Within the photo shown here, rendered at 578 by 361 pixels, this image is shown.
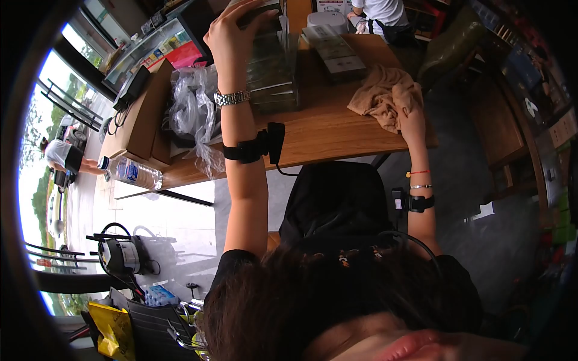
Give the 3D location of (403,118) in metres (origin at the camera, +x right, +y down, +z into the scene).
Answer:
(0.237, -0.150, 0.367)

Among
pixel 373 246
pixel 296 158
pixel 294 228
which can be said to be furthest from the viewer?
pixel 294 228

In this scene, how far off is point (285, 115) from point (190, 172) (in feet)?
0.99

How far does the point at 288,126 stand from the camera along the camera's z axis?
43.6 centimetres

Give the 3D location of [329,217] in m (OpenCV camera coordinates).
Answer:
(0.079, 0.096, 0.504)

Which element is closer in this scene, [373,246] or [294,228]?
[373,246]

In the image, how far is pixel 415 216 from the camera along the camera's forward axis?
13.84 inches

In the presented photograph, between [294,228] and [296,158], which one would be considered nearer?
[296,158]

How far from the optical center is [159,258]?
3.881 ft

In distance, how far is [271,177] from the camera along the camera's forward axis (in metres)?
1.24

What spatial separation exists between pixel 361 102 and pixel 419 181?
0.776 ft

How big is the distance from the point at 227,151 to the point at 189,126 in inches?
8.29

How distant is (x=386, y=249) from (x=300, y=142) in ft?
0.97

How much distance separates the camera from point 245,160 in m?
0.28

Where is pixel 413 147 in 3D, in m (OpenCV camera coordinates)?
(0.245, -0.077, 0.345)

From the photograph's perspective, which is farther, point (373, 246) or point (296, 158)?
point (296, 158)

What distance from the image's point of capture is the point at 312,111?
1.450 ft

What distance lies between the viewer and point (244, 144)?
26.9 cm

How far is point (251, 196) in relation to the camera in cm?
29.0

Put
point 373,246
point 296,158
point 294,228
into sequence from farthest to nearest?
point 294,228
point 296,158
point 373,246

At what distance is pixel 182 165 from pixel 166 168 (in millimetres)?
77

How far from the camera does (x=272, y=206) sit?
3.805 feet

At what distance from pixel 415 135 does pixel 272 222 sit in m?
0.97
